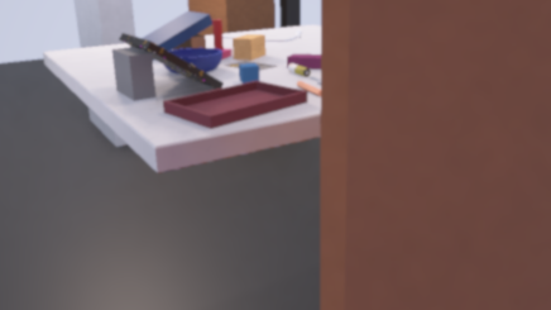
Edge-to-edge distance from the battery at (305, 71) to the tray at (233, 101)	107 millimeters
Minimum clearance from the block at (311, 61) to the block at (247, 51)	93 millimeters
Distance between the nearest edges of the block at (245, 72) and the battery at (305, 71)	67 millimeters
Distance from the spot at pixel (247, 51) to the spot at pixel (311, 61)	154 millimeters
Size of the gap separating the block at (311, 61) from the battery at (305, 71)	26 millimeters
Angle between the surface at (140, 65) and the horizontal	90°
